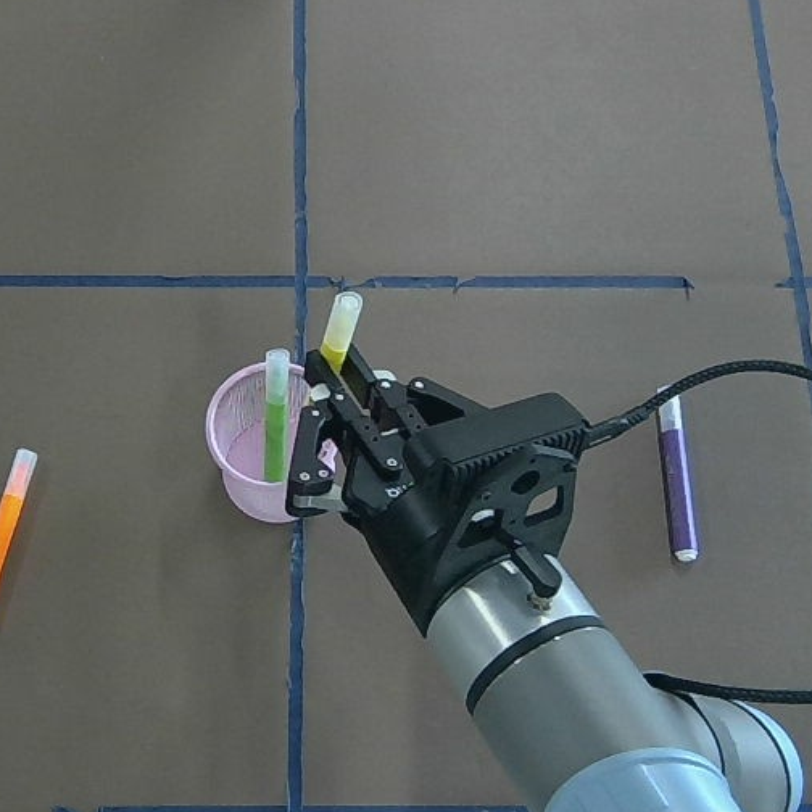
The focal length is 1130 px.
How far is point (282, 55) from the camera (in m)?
0.976
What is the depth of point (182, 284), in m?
0.895
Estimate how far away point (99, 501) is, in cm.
83.1
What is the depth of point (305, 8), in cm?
99.0
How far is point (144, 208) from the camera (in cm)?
92.3
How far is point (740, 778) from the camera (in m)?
0.514
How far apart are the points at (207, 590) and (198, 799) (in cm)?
14.3
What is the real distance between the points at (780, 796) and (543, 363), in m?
0.404
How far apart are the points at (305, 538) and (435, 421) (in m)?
0.222
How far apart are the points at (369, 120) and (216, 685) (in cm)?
48.2
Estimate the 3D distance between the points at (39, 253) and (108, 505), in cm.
22.0
